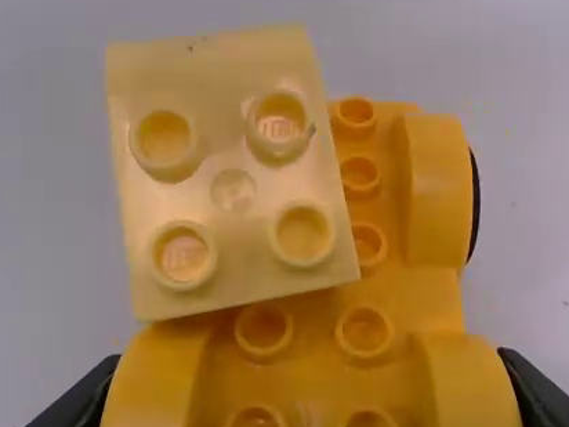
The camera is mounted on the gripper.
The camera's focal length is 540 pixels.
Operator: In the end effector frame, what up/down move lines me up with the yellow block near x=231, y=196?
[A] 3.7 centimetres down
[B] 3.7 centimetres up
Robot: B
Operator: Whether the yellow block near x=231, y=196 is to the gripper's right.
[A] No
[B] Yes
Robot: A
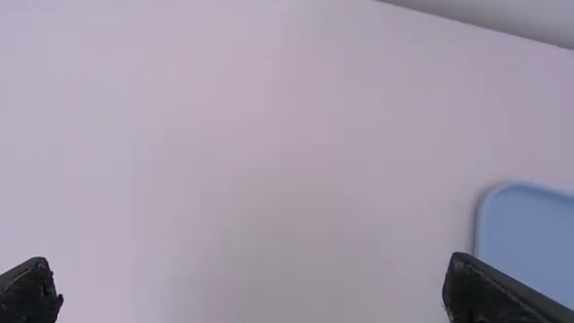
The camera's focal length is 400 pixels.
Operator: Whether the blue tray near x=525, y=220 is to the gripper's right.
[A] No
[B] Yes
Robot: B
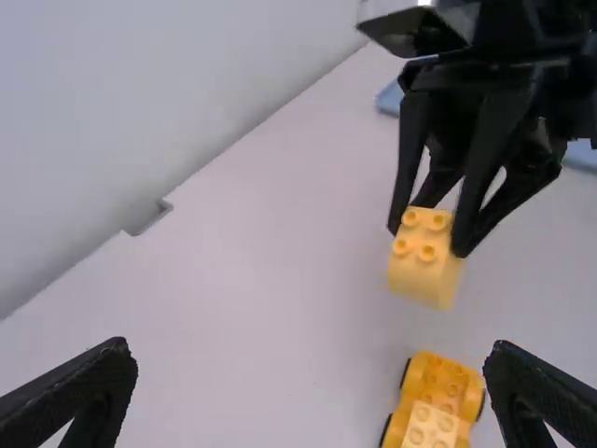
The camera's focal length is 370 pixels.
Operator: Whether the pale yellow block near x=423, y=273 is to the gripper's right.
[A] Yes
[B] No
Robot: A
